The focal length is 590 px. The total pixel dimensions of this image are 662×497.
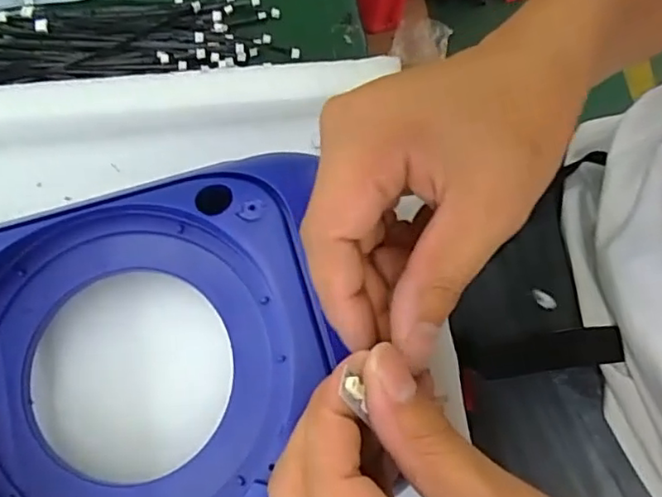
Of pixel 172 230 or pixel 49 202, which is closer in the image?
pixel 172 230

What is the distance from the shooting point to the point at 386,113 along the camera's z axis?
0.19 metres

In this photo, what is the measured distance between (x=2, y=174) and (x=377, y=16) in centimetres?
100.7

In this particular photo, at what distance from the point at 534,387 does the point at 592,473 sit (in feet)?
0.21

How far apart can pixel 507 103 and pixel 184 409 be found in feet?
0.69

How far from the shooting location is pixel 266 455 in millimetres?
254

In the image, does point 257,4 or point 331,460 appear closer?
point 331,460

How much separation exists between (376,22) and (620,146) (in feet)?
2.89

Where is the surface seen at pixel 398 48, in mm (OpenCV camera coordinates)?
(134, -403, 1178)

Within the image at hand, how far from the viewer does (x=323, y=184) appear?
0.20 m

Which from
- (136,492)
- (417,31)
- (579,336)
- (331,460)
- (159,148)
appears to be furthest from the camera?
(417,31)

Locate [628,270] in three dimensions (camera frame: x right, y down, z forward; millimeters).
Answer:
(176, 12, 364)

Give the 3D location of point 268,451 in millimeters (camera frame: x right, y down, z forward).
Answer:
(-27, 87, 254)

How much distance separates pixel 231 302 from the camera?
0.27 meters

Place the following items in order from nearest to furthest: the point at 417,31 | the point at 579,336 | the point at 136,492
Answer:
the point at 136,492 < the point at 579,336 < the point at 417,31

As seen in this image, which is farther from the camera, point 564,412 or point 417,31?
point 417,31

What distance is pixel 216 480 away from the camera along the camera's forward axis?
0.25 meters

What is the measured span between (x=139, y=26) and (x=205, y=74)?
8.2 cm

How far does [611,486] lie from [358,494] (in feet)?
1.00

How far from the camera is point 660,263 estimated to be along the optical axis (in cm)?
34.9

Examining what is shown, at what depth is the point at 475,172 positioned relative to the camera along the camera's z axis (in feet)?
0.64

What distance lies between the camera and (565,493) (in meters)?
0.41

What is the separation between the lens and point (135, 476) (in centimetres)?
28.8
